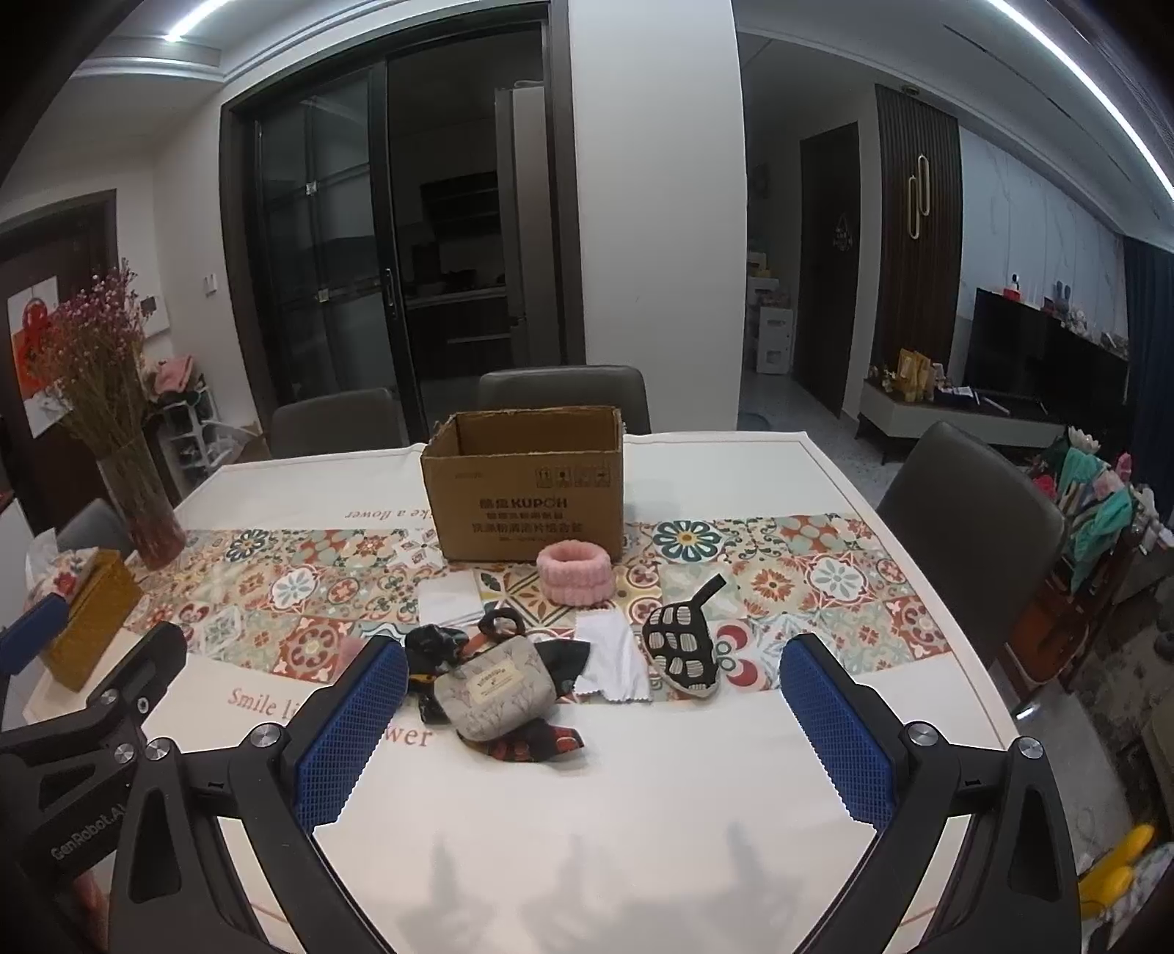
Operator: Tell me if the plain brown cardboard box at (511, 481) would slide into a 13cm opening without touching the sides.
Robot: no
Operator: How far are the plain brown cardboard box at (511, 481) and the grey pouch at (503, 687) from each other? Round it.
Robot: Just about 22cm.
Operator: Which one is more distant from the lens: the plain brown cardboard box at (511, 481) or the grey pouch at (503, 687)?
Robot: The more distant is the plain brown cardboard box.
